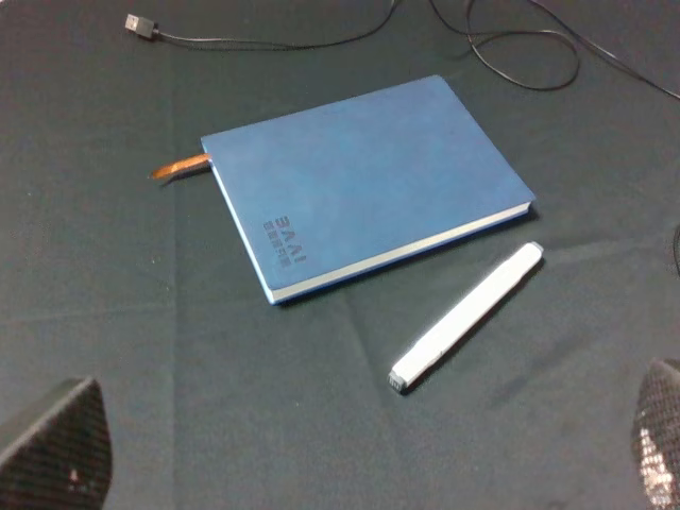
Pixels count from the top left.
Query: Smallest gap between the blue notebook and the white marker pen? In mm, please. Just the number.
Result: 21
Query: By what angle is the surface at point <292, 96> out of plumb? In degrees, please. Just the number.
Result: 90
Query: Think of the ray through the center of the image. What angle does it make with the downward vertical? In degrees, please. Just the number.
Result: 36
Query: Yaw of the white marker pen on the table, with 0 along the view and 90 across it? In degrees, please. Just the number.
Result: 42
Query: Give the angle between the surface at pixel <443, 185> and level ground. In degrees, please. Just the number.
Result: 1
